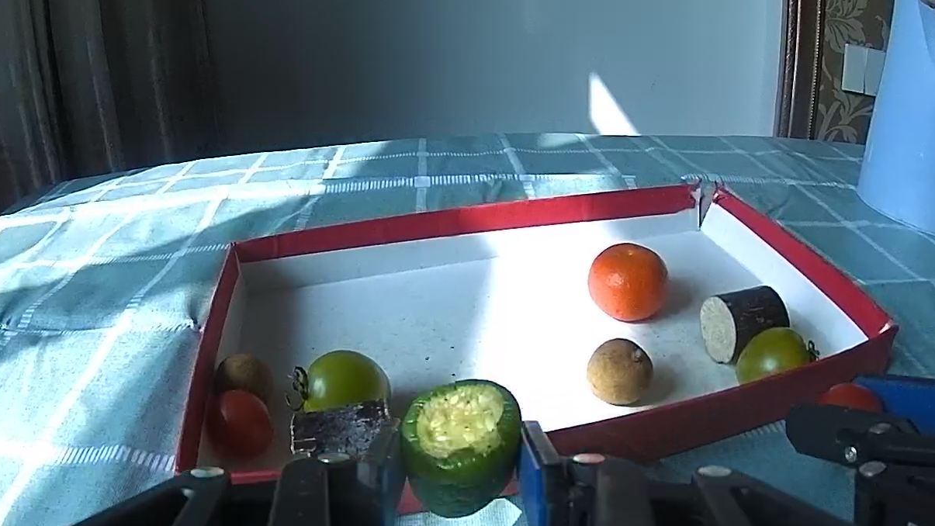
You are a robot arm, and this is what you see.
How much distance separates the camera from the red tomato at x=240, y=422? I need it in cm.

The red tomato at x=240, y=422 appears at a camera distance of 21.0 centimeters.

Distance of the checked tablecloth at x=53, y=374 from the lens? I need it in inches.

From the viewpoint of this photo, the checked tablecloth at x=53, y=374 is 10.4 inches away.

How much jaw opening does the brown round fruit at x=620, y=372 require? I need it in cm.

The span of the brown round fruit at x=620, y=372 from edge to edge is 2.8 centimeters.

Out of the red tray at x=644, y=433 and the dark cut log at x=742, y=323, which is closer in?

Comparing the red tray at x=644, y=433 and the dark cut log at x=742, y=323, the smaller distance from the camera belongs to the red tray.

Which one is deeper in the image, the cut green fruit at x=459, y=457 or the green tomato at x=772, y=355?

Of the green tomato at x=772, y=355 and the cut green fruit at x=459, y=457, the one farther from the camera is the green tomato.

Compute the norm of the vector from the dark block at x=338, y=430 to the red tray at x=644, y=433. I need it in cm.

From the dark block at x=338, y=430 to the red tray at x=644, y=433 it is 10.9 centimeters.

